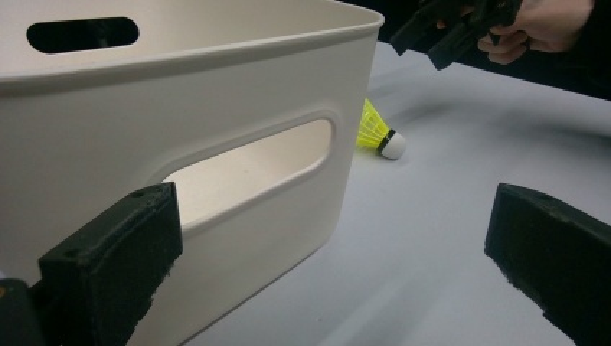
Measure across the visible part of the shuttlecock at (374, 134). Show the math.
True span ≈ 3.2 cm
Endpoints: (363, 146), (386, 124)
Span in the image = √((386 − 363)² + (146 − 124)²) = 32 px
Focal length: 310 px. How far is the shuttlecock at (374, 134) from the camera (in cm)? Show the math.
Depth = focal length × true span / span in the image = 310 × 3.2 / 32 = 31.0 cm
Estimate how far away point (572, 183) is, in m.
0.31
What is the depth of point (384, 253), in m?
0.23
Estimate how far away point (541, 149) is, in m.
0.36
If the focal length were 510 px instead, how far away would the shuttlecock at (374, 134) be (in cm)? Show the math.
Depth = focal length × true span / span in the image = 510 × 3.2 / 32 = 51.0 cm
